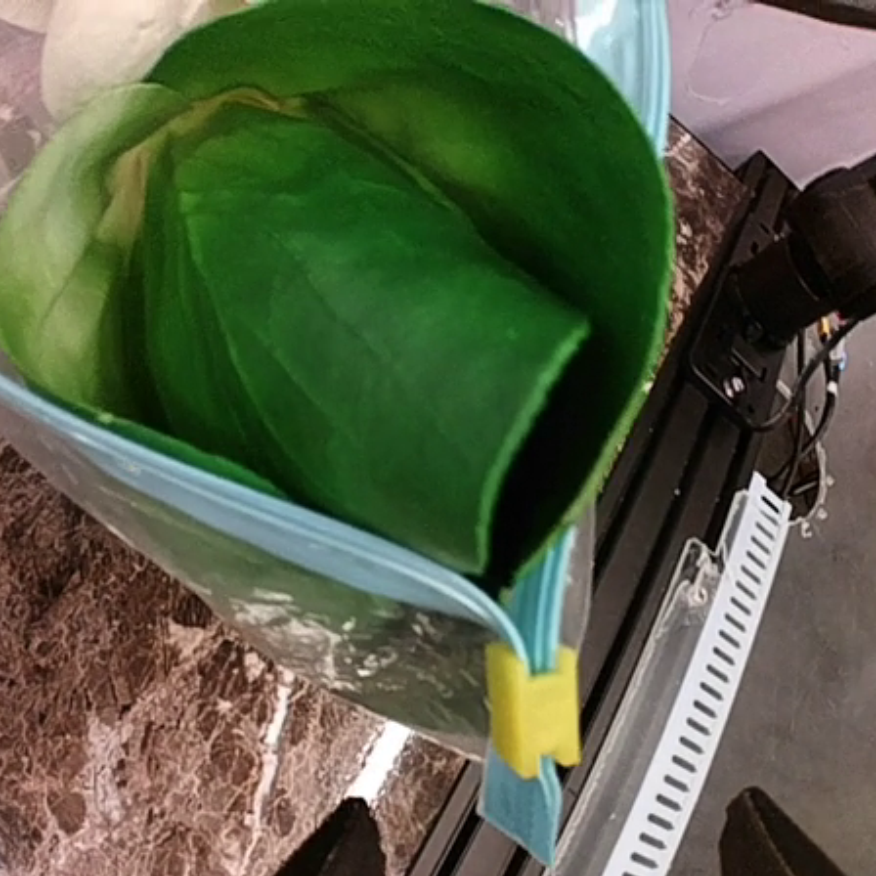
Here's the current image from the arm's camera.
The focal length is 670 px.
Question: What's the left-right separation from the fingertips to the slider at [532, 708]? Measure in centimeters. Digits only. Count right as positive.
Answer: -0.3

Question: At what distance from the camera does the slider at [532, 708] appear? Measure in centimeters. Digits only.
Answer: 7.0

